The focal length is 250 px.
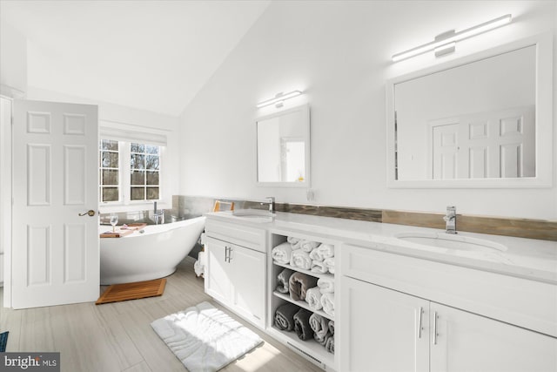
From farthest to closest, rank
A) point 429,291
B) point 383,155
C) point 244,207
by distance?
1. point 244,207
2. point 383,155
3. point 429,291

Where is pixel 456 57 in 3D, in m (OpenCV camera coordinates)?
(1.08, -0.77, 1.53)

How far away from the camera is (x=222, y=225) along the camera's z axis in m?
2.30

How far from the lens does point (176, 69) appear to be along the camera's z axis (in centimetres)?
337

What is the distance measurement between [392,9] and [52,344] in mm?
3431

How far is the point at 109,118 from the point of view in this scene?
3.55 m

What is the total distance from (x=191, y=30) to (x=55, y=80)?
176 cm

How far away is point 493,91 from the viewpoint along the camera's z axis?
4.64 ft

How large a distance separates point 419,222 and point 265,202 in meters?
1.52

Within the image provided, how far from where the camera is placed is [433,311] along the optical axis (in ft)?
3.62

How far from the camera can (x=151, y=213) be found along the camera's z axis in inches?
157

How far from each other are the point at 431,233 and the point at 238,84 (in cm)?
262

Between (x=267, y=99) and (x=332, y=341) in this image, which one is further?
(x=267, y=99)

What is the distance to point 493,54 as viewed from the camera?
4.59 ft

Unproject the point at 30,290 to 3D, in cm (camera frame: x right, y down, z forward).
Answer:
(-236, 99, 240)

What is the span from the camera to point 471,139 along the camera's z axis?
1488mm

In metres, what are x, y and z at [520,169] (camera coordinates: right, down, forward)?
(1.29, -0.09, 1.35)

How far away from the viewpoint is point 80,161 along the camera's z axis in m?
2.54

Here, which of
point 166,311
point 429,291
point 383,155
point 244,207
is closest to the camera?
point 429,291

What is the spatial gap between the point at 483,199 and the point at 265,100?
2054 millimetres

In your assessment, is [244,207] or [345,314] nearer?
[345,314]

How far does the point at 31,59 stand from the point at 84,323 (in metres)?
2.80

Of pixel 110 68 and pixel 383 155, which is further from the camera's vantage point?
pixel 110 68
